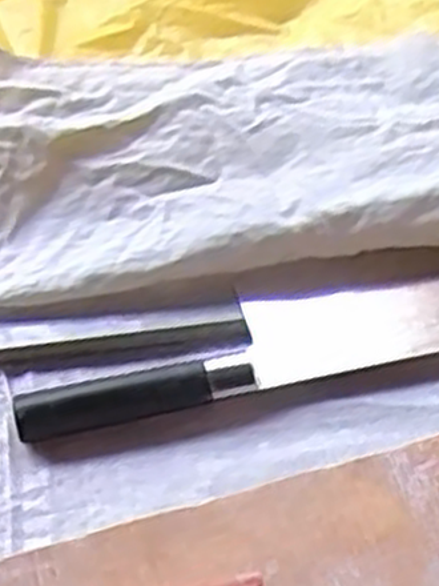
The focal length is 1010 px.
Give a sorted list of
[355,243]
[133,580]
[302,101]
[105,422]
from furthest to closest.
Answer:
1. [302,101]
2. [355,243]
3. [105,422]
4. [133,580]

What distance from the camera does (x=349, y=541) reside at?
1.379ft

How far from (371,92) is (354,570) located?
0.314 metres

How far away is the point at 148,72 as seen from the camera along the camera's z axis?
2.069 feet

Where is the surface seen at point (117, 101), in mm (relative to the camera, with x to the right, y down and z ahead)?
(-60, -112, 598)

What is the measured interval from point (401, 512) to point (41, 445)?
0.173 meters

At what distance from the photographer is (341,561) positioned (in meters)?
0.412

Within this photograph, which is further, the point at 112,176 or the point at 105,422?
the point at 112,176

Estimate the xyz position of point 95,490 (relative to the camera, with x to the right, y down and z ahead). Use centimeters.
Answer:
(-5.8, 9.3, 46.6)

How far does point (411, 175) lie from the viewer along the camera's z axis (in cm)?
55.1

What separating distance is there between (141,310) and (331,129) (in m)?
0.159

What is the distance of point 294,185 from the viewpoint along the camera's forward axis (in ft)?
1.816

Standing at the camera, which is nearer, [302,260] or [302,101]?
[302,260]

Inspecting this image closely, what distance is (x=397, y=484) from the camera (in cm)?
43.9

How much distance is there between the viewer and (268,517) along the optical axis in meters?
0.431

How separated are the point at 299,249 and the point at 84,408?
14.2 centimetres

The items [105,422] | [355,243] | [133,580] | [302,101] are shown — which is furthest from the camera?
[302,101]

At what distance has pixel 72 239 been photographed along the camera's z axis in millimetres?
552

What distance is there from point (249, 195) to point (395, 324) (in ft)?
0.347

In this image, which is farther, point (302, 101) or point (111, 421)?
point (302, 101)

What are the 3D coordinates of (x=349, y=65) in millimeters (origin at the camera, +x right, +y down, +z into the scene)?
(80, -140, 633)

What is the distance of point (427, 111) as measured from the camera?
598 mm

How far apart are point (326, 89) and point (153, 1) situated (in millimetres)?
138
